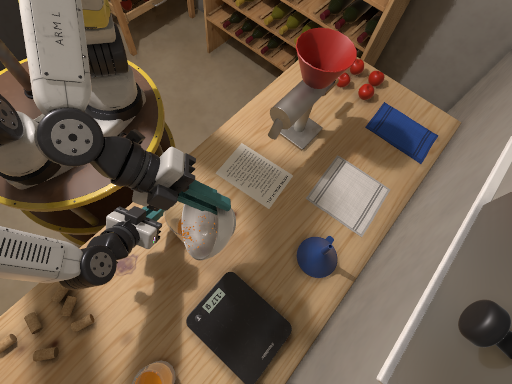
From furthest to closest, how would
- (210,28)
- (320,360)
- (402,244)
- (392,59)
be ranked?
(210,28), (392,59), (402,244), (320,360)

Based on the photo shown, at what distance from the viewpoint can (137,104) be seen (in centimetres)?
85.9

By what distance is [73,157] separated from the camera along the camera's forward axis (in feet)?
1.21

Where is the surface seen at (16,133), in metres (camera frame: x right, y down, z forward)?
(-0.527, -0.129, 0.652)

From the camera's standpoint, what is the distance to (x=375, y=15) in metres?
1.41

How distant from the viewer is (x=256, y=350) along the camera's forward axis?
2.326 feet

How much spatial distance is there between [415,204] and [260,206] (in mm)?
443

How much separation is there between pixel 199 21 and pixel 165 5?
0.33 metres

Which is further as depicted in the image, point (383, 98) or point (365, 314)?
point (383, 98)

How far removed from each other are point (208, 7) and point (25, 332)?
200.9 cm

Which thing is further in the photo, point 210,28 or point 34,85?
point 210,28

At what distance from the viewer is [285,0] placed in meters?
1.51

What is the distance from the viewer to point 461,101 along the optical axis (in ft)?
4.86

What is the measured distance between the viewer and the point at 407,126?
1049 mm

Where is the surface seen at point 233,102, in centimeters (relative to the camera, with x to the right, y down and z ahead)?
(-15.9, -63.3, 209.2)

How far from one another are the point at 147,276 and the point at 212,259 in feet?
0.57

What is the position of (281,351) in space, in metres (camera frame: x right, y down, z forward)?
(0.063, 0.393, 0.728)

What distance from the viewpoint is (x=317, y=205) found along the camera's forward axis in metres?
0.90

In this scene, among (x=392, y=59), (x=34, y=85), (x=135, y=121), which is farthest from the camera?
(x=392, y=59)

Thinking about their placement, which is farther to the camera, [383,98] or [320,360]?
[383,98]

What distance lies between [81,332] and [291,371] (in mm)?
513

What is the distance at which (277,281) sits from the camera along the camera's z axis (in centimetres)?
79.6

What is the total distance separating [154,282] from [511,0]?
167.6 centimetres
